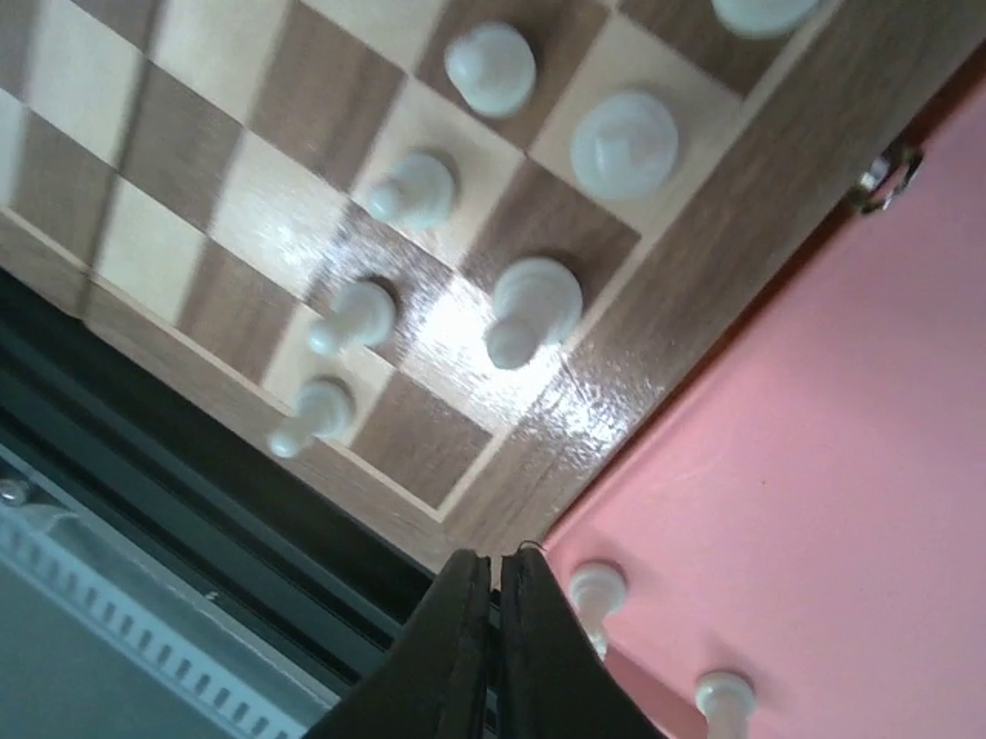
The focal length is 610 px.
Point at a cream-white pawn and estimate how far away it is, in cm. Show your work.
Location: (324, 404)
Opposite edges: (294, 410), (334, 436)
Size in pixels = sqrt((334 - 294)**2 + (436 - 410)**2) = 48 px
Physical size ~ 1.2 cm
Distance from the camera = focal length * physical size / size in pixels = 610 * 1.2 / 48 = 15.2 cm
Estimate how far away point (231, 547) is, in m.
0.24
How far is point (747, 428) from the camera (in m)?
0.16
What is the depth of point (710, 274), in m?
0.13
